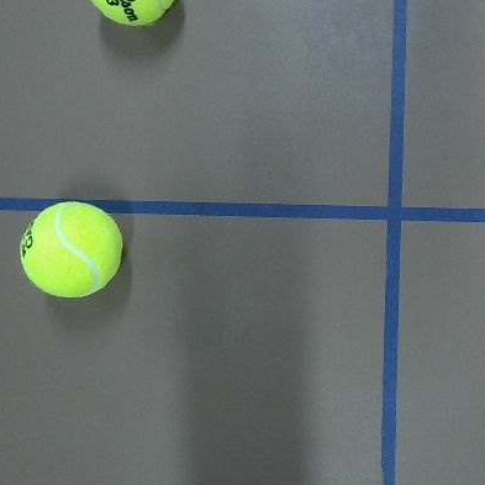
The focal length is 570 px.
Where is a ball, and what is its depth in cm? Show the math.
Pixel: (72, 248)
Edge pixels: (72, 201), (72, 298)
Span in pixels = 298 - 201 = 97 px
Real span ≈ 6.6 cm
Depth = focal length × real span / span in pixels = 570 × 6.6 / 97 = 38.8 cm
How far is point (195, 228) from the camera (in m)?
0.434
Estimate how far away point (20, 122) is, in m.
0.457
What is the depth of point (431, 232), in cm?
41.7
